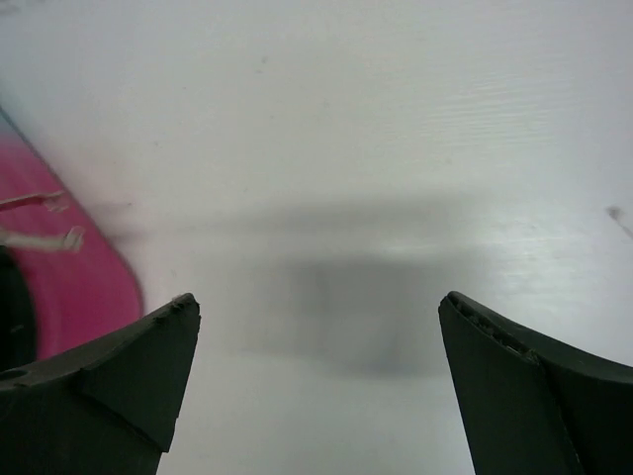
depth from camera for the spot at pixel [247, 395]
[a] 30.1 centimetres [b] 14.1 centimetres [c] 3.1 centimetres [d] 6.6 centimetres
a
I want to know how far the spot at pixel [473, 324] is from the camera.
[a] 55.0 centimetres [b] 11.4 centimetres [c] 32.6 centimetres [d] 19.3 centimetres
b
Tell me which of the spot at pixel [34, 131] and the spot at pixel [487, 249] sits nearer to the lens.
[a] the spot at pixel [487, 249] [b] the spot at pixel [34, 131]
a
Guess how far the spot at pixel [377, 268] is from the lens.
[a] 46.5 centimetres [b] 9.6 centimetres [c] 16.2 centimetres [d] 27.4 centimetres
d
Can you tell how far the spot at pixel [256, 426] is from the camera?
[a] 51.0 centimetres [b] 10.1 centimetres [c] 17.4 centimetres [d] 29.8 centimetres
d
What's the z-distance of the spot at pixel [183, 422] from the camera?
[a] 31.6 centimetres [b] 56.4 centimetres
a
